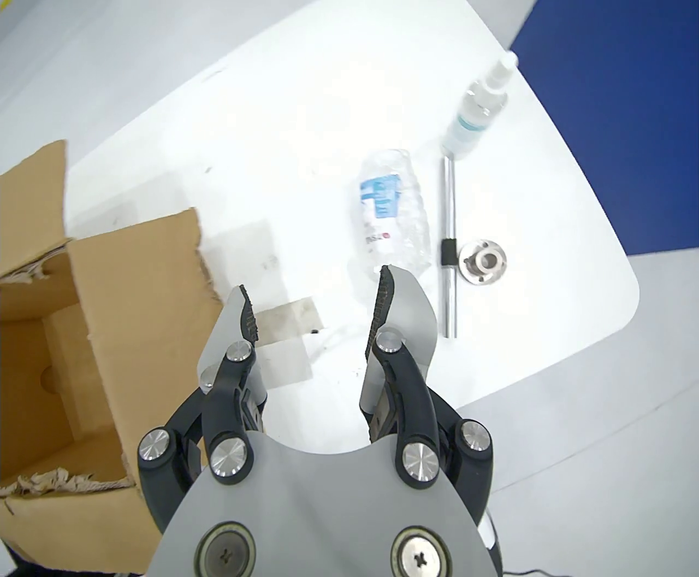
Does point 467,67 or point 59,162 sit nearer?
point 59,162

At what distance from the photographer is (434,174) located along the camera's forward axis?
34.1cm

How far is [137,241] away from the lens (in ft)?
0.772

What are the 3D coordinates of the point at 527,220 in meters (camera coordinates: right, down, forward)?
(0.243, -0.082, 0.324)

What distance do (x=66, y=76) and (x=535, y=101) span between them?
801mm

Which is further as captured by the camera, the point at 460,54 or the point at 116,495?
the point at 460,54

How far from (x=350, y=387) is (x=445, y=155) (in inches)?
13.15

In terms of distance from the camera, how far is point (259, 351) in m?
0.373

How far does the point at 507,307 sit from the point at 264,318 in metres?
0.326

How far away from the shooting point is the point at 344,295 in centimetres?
35.7

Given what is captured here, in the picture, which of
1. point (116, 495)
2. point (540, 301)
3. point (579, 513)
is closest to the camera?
point (116, 495)

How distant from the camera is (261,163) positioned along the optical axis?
37.4 cm

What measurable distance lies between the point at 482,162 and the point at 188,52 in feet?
1.616

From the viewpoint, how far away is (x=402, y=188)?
0.293 m

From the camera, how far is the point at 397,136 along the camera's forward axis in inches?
13.70

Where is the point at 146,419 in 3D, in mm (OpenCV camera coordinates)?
(-170, 119, 227)

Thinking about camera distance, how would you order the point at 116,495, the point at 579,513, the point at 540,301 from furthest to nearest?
the point at 579,513, the point at 540,301, the point at 116,495

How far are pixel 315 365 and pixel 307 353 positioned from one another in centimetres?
2.0

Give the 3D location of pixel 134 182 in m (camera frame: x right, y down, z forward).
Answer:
(-0.321, -0.161, 0.400)

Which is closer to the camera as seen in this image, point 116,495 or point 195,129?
point 116,495

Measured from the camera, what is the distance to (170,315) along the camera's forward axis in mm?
235

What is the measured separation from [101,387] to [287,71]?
1.829 feet

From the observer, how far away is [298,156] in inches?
14.43
